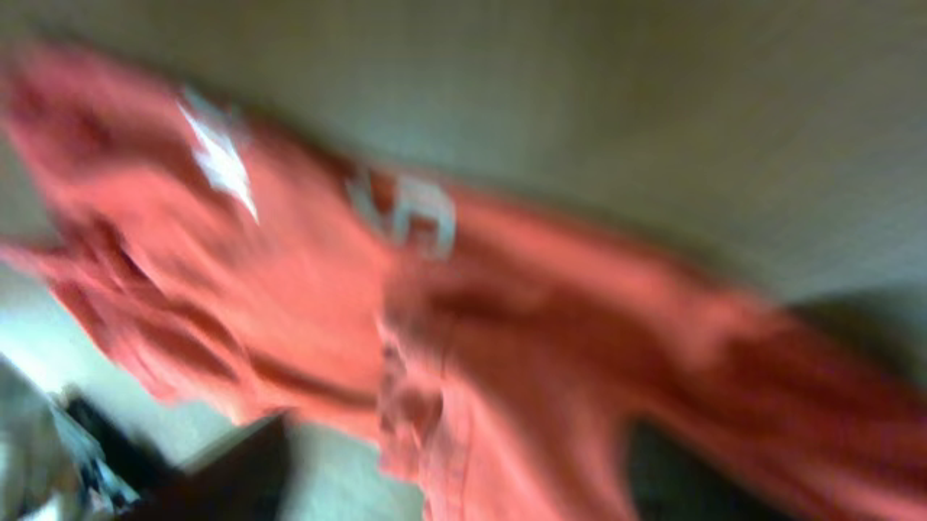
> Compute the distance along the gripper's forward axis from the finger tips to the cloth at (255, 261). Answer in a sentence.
Along where the gripper points, the separation between its tips and the cloth at (255, 261) is 4.4 in.
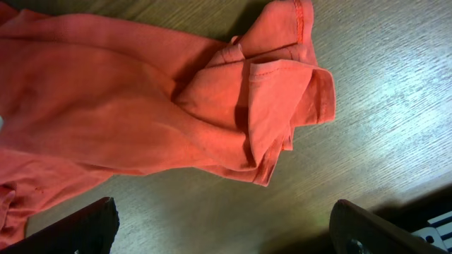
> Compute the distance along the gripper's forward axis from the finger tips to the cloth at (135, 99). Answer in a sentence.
Along where the gripper points, the separation between its tips and the cloth at (135, 99) is 5.3 in.
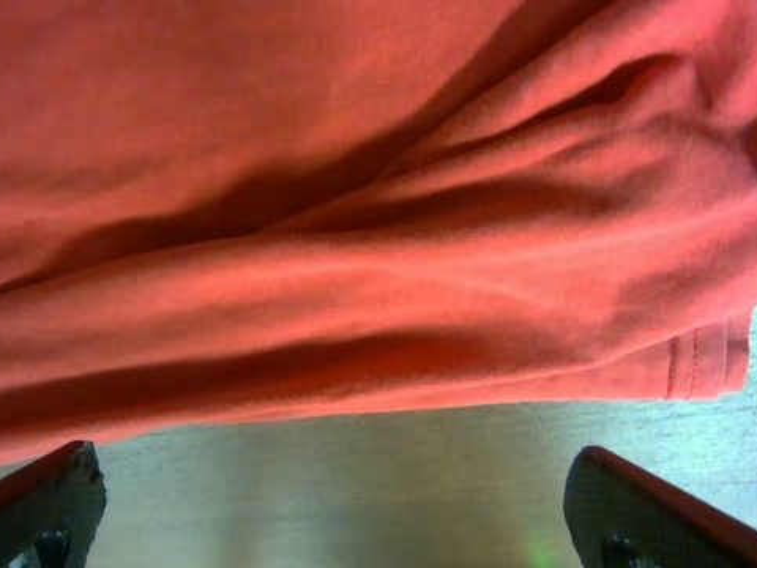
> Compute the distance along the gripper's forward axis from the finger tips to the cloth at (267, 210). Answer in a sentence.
Along where the gripper points, the separation between its tips and the cloth at (267, 210) is 3.5 in.
